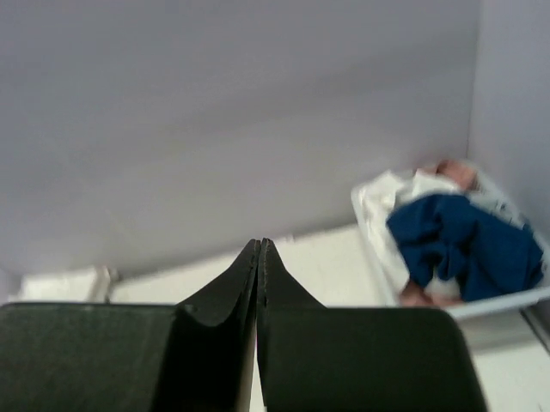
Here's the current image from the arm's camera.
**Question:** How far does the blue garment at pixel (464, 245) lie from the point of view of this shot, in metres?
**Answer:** roughly 0.526 metres

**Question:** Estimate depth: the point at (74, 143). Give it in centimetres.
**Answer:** roughly 66.3 centimetres

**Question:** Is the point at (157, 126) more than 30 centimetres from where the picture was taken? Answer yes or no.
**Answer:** yes

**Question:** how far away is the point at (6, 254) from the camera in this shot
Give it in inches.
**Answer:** roughly 34.1 inches

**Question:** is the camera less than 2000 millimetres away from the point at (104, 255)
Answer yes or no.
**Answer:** yes

